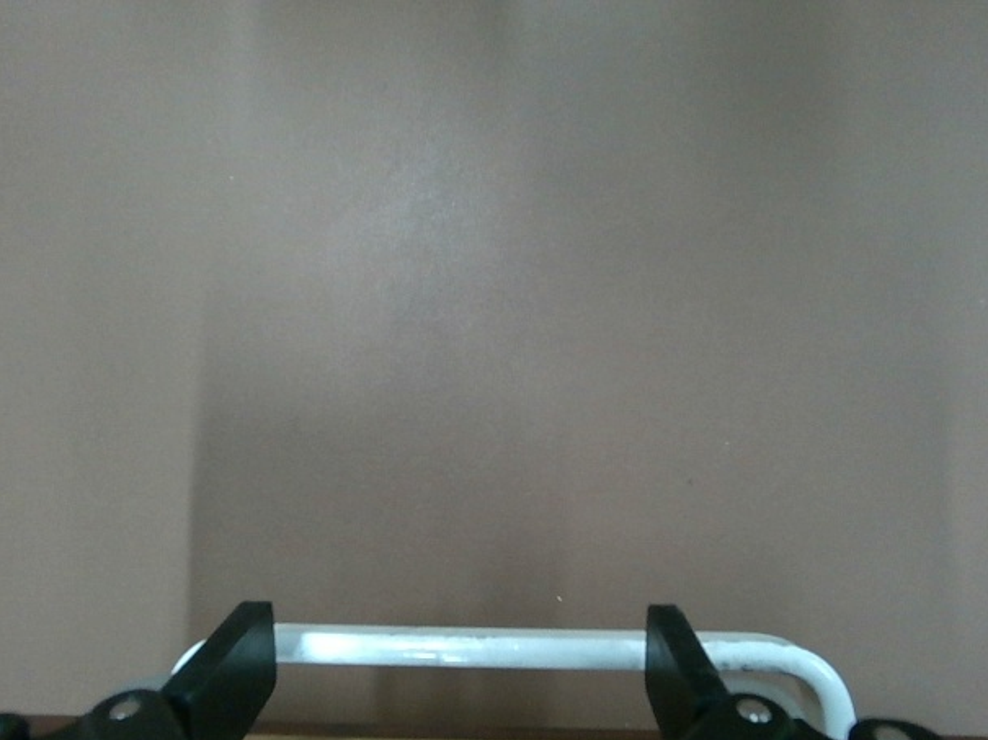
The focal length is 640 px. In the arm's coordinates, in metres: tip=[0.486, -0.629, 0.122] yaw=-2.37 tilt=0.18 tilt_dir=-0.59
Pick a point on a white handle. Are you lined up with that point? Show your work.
White handle: at (528, 647)
Going straight down, the gripper lands at: (460, 638)
Offset right in the image ≈ 0.018 m
Offset up in the image ≈ -0.003 m
Image right, in the arm's axes = (cos(yaw), sin(yaw)) = (cos(-2.37), sin(-2.37)) = (-0.717, -0.697)
Image up, in the arm's axes = (-sin(yaw), cos(yaw)) = (0.697, -0.717)
Move = offset right · image right + offset up · image up = 0.018 · (-0.717, -0.697) + (-0.003) · (0.697, -0.717) = (-0.015, -0.010) m
Target = tip + move = (0.486, -0.629) + (-0.015, -0.010) = (0.471, -0.639) m
Distance to move = √((-0.015)² + (-0.010)²) = 0.018 m
Lined up (within 0.02 m)? 0.018 < 0.02, so yes
